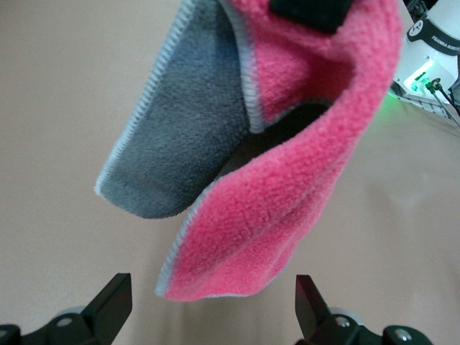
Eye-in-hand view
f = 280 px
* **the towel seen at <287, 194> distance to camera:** 9.2cm
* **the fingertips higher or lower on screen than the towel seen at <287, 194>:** lower
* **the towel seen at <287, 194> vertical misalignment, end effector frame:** up by 6.2cm
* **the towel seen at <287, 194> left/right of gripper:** right
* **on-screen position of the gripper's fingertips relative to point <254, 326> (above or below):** above
